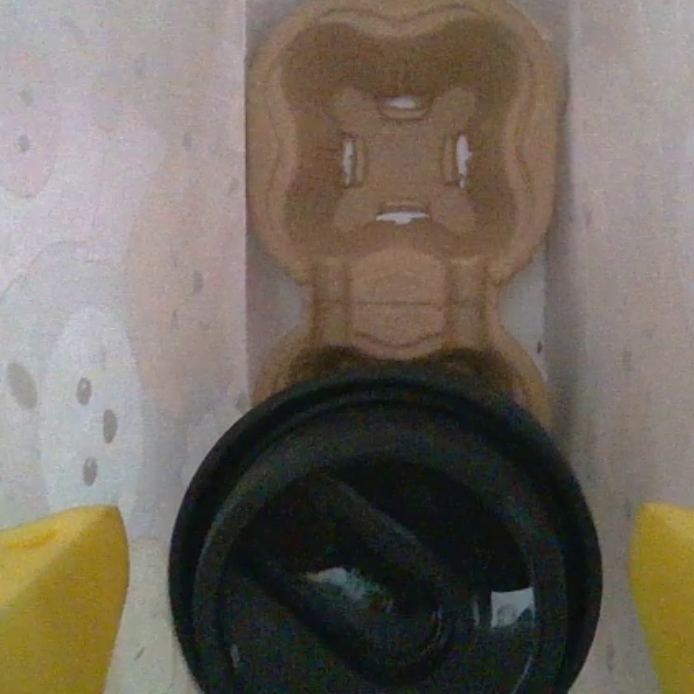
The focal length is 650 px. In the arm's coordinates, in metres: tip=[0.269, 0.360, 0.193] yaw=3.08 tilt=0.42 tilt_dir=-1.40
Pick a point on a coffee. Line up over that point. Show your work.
Coffee: at (386, 554)
Spot straight below the gripper: (393, 473)
Error right in the image ≈ -0.001 m
Error up in the image ≈ -0.015 m
Image right, in the arm's axes = (cos(yaw), sin(yaw)) = (cos(3.08), sin(3.08)) = (-0.998, 0.062)
Image up, in the arm's axes = (-sin(yaw), cos(yaw)) = (-0.062, -0.998)
Move = error right × image right + error up × image up = -0.001 × (-0.998, 0.062) + (-0.015) × (-0.062, -0.998) = (0.002, 0.015) m
Goal = tip + move = (0.269, 0.360) + (0.002, 0.015) = (0.271, 0.375) m
Length of the move = √(0.002² + 0.015²) = 0.015 m
Lined up before moving (within 0.02 m)? 0.015 < 0.02, so yes
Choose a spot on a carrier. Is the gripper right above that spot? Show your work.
Carrier: at (403, 150)
Spot straight below the gripper: (393, 473)
Error right in the image ≈ -0.006 m
Error up in the image ≈ 0.084 m
Image right, in the arm's axes = (cos(yaw), sin(yaw)) = (cos(3.08), sin(3.08)) = (-0.998, 0.062)
Image up, in the arm's axes = (-sin(yaw), cos(yaw)) = (-0.062, -0.998)
Move = error right × image right + error up × image up = -0.006 × (-0.998, 0.062) + 0.084 × (-0.062, -0.998) = (0.001, -0.084) m
Goal = tip + move = (0.269, 0.360) + (0.001, -0.084) = (0.270, 0.276) m
Length of the move = √(0.001² + (-0.084)²) = 0.084 m
Lined up (within 0.02 m)? 0.084 ≥ 0.02, so no
